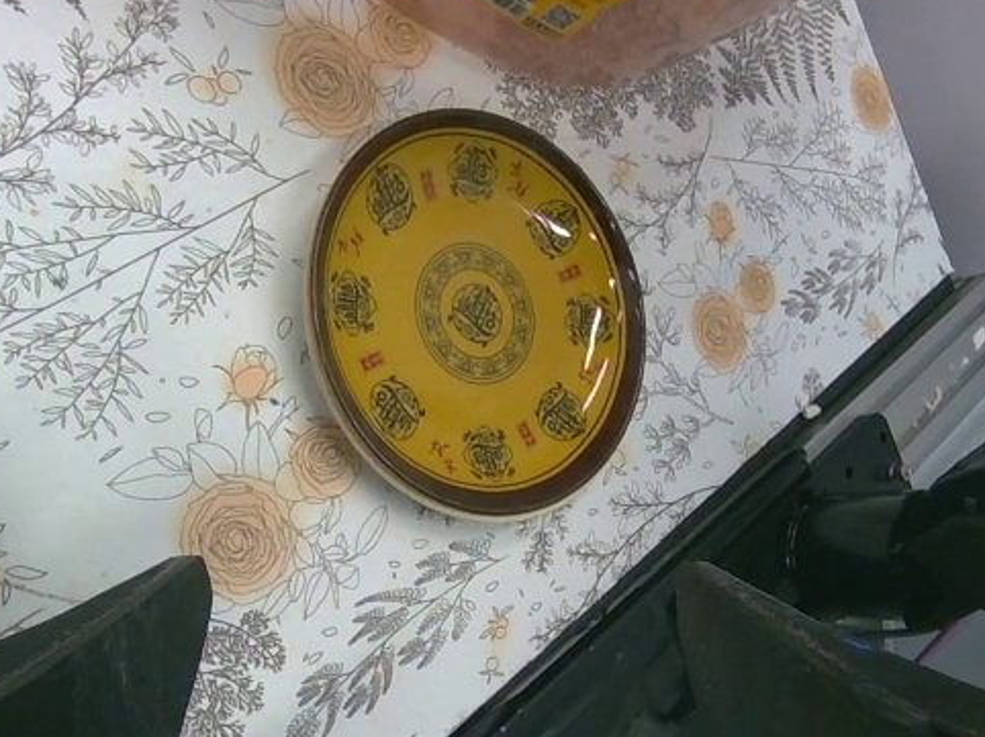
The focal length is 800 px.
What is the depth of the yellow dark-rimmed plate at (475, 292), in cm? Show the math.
Real size ~ 15.2 cm
Edges: (476, 113), (476, 517)
Size in pixels = 517 - 113 = 404 px
Depth = focal length * real size / size in pixels = 800 * 15.2 / 404 = 30.1 cm
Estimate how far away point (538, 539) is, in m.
0.332
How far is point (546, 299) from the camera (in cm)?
32.9
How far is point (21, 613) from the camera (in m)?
0.233
